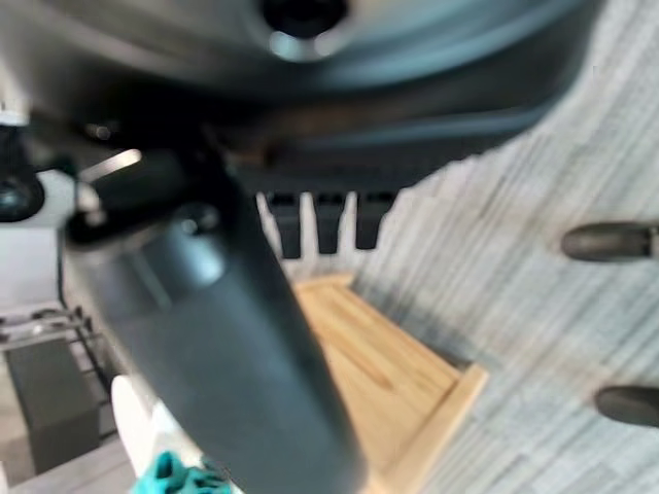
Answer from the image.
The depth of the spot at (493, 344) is 0.669 m.
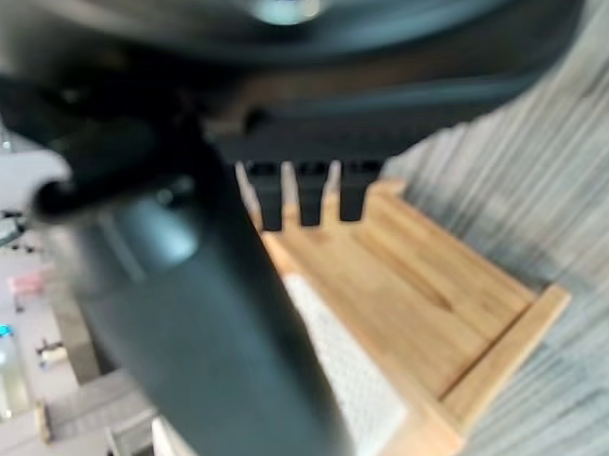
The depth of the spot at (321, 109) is 0.066 m.
